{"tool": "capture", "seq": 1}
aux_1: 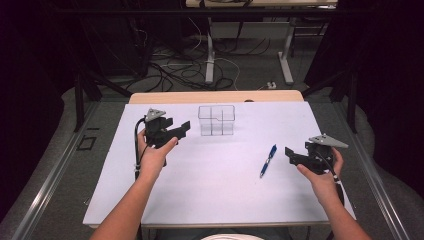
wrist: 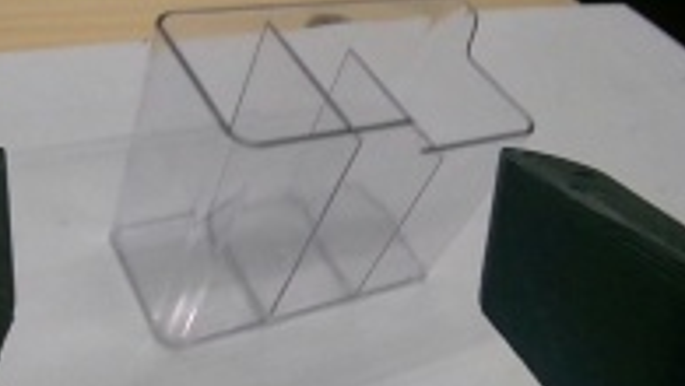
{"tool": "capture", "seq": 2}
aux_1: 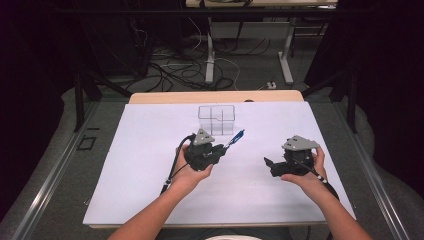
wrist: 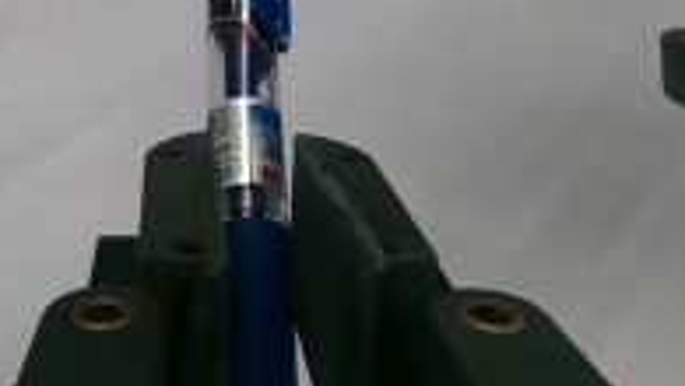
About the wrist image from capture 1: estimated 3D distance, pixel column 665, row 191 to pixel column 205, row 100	325 millimetres
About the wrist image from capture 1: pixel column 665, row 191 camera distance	452 millimetres
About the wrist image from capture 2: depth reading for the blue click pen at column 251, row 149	101 millimetres
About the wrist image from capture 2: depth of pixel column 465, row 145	311 millimetres
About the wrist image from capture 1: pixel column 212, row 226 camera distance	222 millimetres
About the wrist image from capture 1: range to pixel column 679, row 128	509 millimetres
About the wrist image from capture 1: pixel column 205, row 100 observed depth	205 millimetres
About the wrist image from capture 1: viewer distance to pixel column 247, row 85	258 millimetres
